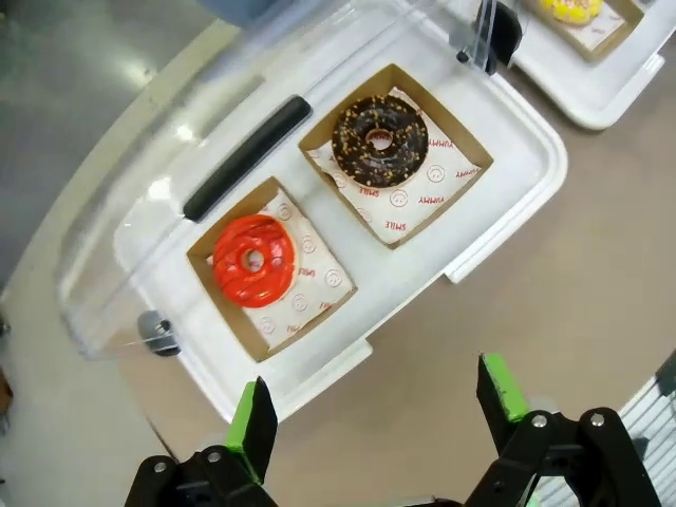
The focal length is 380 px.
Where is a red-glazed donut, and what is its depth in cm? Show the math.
Location: (249, 287)
Edge pixels: (254, 216), (254, 307)
Span in pixels = 307 - 216 = 91 px
Actual span ≈ 9.2 cm
Distance from the camera = focal length * actual span / span in pixels = 380 * 9.2 / 91 = 38.4 cm
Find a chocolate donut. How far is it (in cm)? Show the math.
Location: (374, 115)
Edge pixels: (332, 141), (427, 141)
Span in pixels = 427 - 332 = 95 px
Actual span ≈ 9.1 cm
Distance from the camera = focal length * actual span / span in pixels = 380 * 9.1 / 95 = 36.4 cm
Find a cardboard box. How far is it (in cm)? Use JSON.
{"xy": [391, 78], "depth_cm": 35.5}
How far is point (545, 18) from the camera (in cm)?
32.7
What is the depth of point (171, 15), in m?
1.445
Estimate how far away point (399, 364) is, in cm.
37.9
